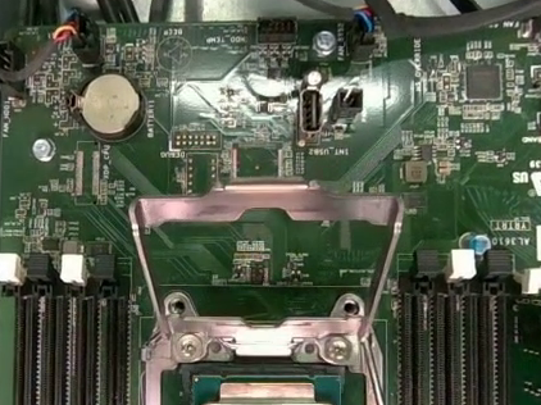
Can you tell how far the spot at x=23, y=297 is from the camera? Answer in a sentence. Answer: The range from the camera to the spot at x=23, y=297 is 15.5 cm.
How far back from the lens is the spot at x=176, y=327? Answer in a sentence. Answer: Along the camera's viewing axis, the spot at x=176, y=327 is 15.7 cm out.
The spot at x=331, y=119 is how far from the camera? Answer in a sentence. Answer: The camera sees the spot at x=331, y=119 at a depth of 17.2 cm.
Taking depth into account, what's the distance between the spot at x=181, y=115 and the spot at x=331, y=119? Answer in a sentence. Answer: As the crow flies, the spot at x=181, y=115 to the spot at x=331, y=119 is 5.0 cm.
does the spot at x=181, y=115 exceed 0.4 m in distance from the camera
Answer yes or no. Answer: no
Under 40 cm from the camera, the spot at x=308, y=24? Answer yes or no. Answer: yes
